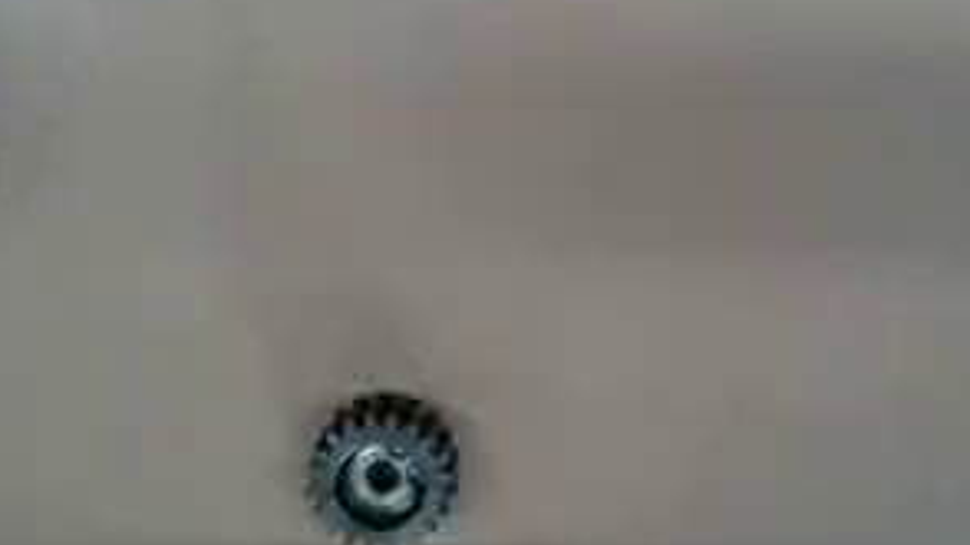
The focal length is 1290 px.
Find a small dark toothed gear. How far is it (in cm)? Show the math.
Position in the image: (384, 480)
Endpoints: (311, 470), (456, 470)
Size in pixels = 456 - 311 = 145 px
Physical size: about 2.1 cm
Distance from the camera = focal length * physical size / size in pixels = 1290 * 2.1 / 145 = 18.7 cm
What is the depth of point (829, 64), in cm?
17.9
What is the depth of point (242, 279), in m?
0.186
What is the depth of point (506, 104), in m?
0.181
